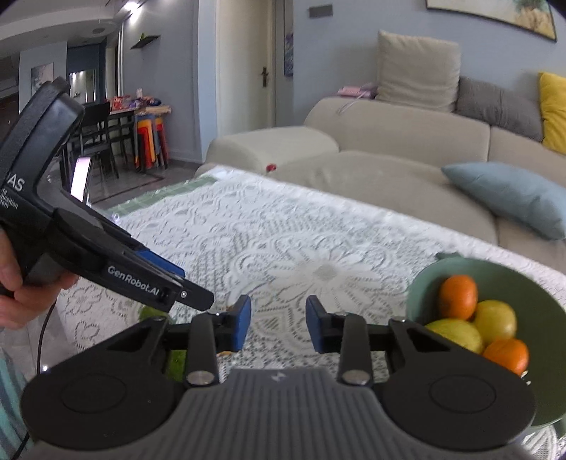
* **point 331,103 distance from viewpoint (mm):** 1296
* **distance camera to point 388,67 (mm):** 1068
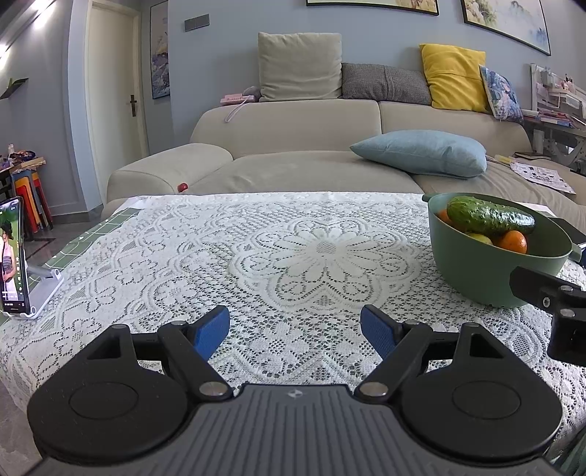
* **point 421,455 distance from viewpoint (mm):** 35
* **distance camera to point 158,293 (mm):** 299
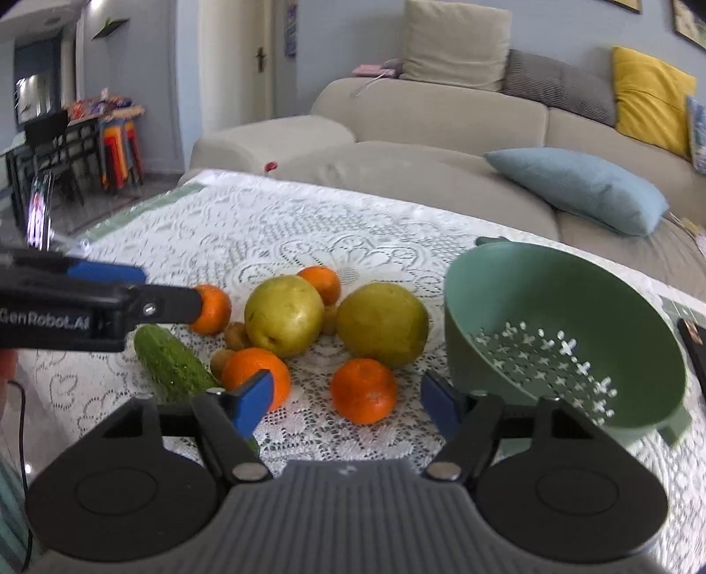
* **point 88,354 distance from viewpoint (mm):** 246
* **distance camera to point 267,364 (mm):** 202
